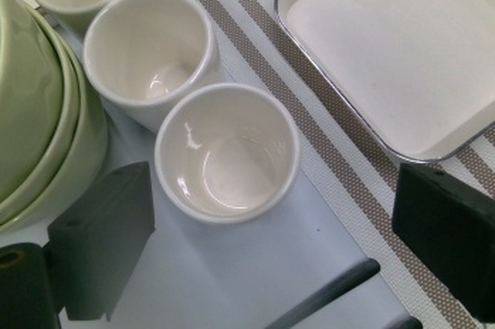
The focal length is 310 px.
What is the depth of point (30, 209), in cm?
13.4
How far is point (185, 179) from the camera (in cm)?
15.7
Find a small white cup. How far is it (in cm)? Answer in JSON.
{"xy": [151, 51], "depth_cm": 18.8}
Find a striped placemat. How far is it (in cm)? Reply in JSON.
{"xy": [348, 168], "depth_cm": 19.4}
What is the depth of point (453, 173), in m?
0.189
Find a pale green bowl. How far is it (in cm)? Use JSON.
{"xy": [7, 98], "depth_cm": 10.4}
